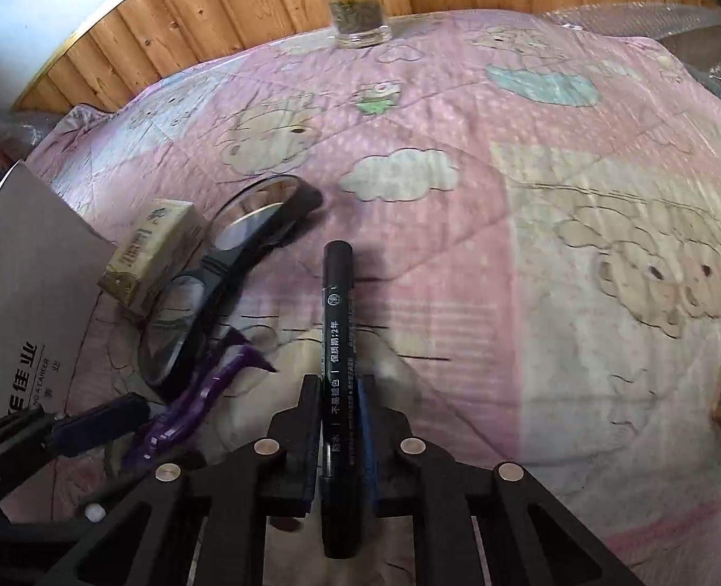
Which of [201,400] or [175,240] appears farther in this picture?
[175,240]

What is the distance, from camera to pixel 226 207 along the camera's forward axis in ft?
0.546

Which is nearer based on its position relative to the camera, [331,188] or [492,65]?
[331,188]

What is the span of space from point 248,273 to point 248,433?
83 millimetres

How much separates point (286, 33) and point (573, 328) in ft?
1.747

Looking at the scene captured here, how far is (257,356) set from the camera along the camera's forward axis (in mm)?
141

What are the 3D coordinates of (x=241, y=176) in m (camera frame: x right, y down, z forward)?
(-0.083, -0.083, 0.208)

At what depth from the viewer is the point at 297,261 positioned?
162 millimetres

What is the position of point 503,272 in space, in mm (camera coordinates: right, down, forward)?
(65, -9, 136)

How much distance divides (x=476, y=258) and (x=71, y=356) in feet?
0.898

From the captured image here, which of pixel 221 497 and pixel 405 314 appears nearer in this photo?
pixel 221 497

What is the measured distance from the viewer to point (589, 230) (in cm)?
13.5

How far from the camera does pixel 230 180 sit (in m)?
0.210

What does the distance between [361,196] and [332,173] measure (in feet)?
0.098

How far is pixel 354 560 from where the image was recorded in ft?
0.303

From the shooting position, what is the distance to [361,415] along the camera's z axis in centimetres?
9.7

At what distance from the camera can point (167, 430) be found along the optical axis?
11.7 centimetres
